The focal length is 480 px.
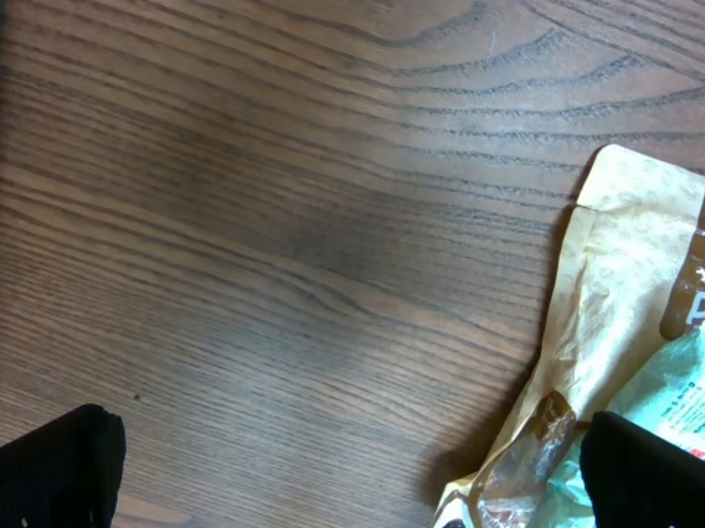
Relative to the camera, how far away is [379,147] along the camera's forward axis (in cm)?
19.8

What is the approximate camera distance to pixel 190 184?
8.09 inches

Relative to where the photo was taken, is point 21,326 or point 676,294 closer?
point 676,294

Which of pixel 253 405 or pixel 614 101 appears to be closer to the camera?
pixel 614 101

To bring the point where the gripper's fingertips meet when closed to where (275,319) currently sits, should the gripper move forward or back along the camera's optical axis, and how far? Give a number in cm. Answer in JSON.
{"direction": "forward", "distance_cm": 12.8}

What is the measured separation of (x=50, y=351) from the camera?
23.2 cm

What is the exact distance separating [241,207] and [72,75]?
0.285 feet

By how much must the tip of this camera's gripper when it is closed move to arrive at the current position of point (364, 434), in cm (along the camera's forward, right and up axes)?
(14.4, 0.9, -5.2)

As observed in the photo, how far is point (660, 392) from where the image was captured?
16.6 cm

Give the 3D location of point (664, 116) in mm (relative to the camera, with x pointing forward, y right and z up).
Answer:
(190, 124, 59)

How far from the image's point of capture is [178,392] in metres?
0.24

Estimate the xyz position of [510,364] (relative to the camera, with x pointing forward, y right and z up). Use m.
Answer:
(0.225, 0.074, -0.047)

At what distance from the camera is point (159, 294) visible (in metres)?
0.22

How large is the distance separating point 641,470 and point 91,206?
0.717ft

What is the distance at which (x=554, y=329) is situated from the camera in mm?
210

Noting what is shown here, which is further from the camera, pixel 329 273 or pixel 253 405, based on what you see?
pixel 253 405

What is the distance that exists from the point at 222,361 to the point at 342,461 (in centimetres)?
8.1

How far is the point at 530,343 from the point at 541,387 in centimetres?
2.0

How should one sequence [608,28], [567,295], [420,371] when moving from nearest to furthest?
[608,28]
[567,295]
[420,371]

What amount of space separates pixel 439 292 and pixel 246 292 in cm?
8.8

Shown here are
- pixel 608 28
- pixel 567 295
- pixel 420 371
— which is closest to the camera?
pixel 608 28

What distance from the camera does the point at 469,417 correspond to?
234 mm

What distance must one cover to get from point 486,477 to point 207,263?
0.16 m

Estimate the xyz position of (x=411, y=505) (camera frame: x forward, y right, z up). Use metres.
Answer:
(0.251, 0.031, -0.128)

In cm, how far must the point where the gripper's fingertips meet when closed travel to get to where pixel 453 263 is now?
13.0

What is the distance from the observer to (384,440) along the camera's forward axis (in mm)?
240

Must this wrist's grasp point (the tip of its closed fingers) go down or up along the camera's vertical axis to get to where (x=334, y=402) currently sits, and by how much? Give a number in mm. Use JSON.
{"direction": "down", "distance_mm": 34}
